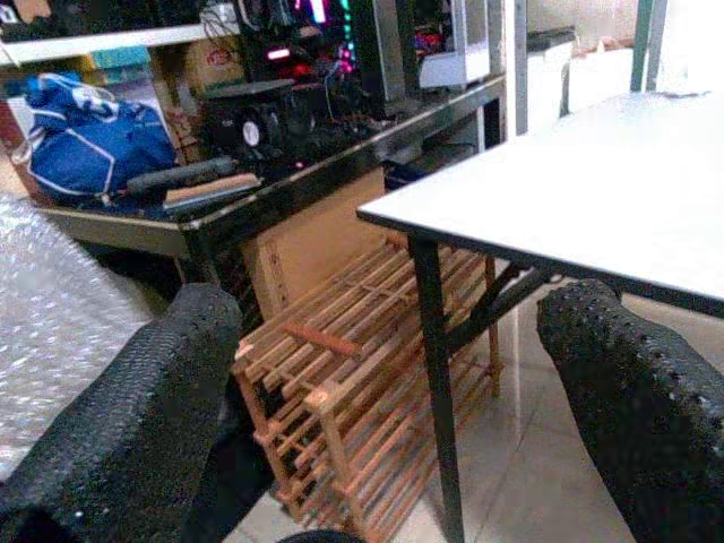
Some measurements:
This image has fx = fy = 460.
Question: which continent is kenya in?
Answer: kenya is in africa.

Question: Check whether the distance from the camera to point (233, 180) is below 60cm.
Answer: Nope.

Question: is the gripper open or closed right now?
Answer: it's open

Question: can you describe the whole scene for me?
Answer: it's a cluttered indoor room with a slatted wooden rack on a tiled floor, next to a white-topped folding table. behind it is a dark workbench holding a blue bag, electronics and some colorful glowing lights. two black textured gripper fingers reach in from the sides, and there's shiny clear plastic at the left edge.

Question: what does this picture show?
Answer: it shows a gripper's view of a wooden slatted rack standing between a messy workbench and a white table.

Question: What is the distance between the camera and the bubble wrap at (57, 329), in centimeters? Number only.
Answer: 20.9

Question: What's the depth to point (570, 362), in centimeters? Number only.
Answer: 9.0

